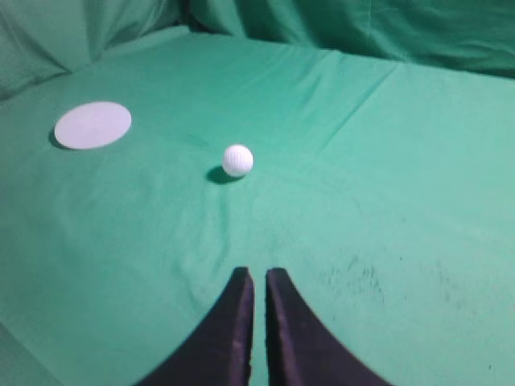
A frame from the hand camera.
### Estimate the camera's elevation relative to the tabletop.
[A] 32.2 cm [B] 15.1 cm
[A] 32.2 cm

